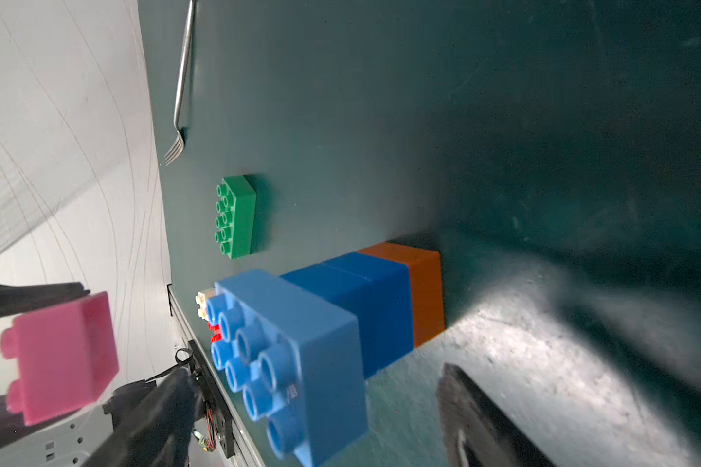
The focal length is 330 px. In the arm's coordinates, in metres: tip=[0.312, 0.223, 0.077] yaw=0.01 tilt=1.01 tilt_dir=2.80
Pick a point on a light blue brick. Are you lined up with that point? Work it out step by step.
Light blue brick: at (288, 350)
Going straight down, the gripper lands at: (372, 357)
Error right in the image ≈ 0.005 m (as if seen from straight overhead; perspective puts the point's pixel left of the landing spot)
Error up in the image ≈ 0.018 m
Image right, in the arm's axes = (cos(yaw), sin(yaw)) = (cos(0.01), sin(0.01)) = (1.000, 0.010)
Image up, in the arm's axes = (-sin(yaw), cos(yaw)) = (-0.010, 1.000)
Move = error right × image right + error up × image up = 0.005 × (1.000, 0.010) + 0.018 × (-0.010, 1.000) = (0.005, 0.018) m
New position = tip + move = (0.312, 0.223) + (0.005, 0.018) = (0.317, 0.241) m
Distance to move = √(0.005² + 0.018²) = 0.019 m
Lined up (within 0.02 m)? 0.019 < 0.02, so yes
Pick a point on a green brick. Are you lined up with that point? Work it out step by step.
Green brick: at (236, 191)
Going straight down, the gripper lands at: (372, 357)
Error right in the image ≈ -0.189 m
Error up in the image ≈ 0.029 m
Image right, in the arm's axes = (cos(yaw), sin(yaw)) = (cos(0.01), sin(0.01)) = (1.000, 0.010)
Image up, in the arm's axes = (-sin(yaw), cos(yaw)) = (-0.010, 1.000)
Move = error right × image right + error up × image up = -0.189 × (1.000, 0.010) + 0.029 × (-0.010, 1.000) = (-0.189, 0.027) m
New position = tip + move = (0.312, 0.223) + (-0.189, 0.027) = (0.123, 0.250) m
Distance to move = √((-0.189)² + 0.027²) = 0.191 m
Lined up (within 0.02 m)? 0.191 ≥ 0.02, so no
